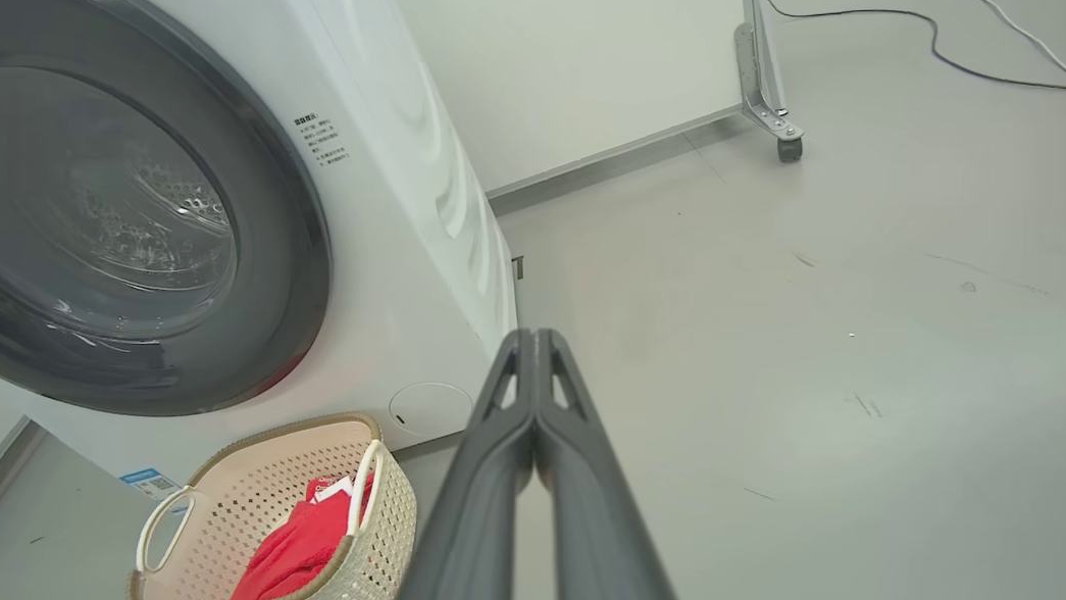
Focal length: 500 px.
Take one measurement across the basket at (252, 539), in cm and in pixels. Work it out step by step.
Physical size ≈ 31.5 cm
Edges: (136, 558), (415, 513)
Size in the image = √((415 - 136)² + (558 - 513)²) = 283 px
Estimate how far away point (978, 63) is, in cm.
91.3
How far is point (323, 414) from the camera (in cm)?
65.1
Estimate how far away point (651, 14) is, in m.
0.889
